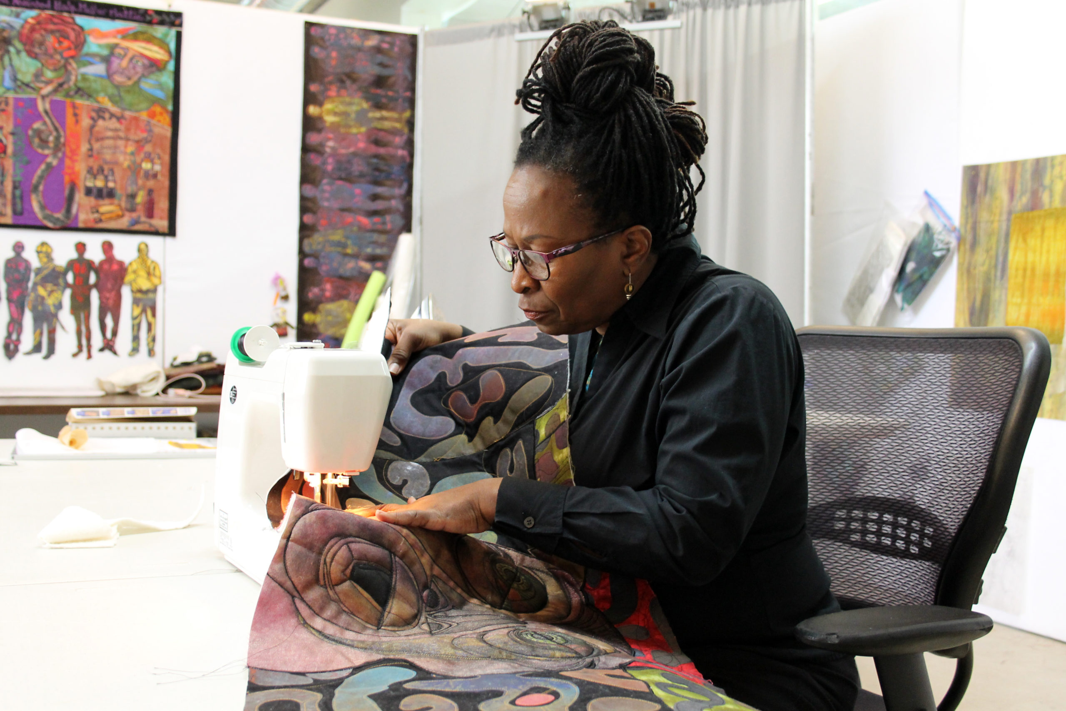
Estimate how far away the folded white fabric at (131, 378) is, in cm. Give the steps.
Edges: (100, 388), (164, 374)
Physical span: about 25.9 cm
Span in the image = sqrt((164 - 100)^2 + (388 - 374)^2) = 66 px
Focal length: about 850 px
Depth = focal length * physical span / span in the image = 850 * 25.9 / 66 = 333.6 cm
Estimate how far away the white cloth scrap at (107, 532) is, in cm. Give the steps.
Edges: (38, 534), (200, 510)
Physical span: about 25.5 cm
Span in the image = sqrt((200 - 38)^2 + (534 - 510)^2) = 164 px
Depth = focal length * physical span / span in the image = 850 * 25.5 / 164 = 132.2 cm
